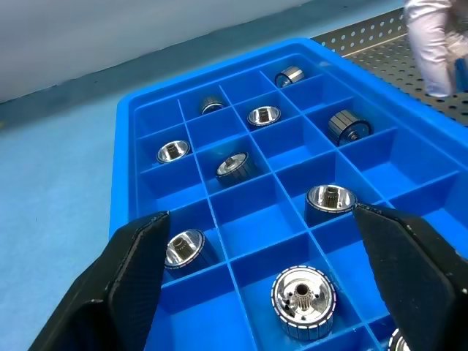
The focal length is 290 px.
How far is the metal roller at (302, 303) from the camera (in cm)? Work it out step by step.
Actual size ≈ 3.4 cm
Edges: (272, 303), (336, 303)
Size in the image = 336 - 272 = 64 px
Depth = focal length × actual size / size in the image = 290 × 3.4 / 64 = 15.4 cm
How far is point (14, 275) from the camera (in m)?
0.265
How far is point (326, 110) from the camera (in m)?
0.260
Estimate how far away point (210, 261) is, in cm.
19.9
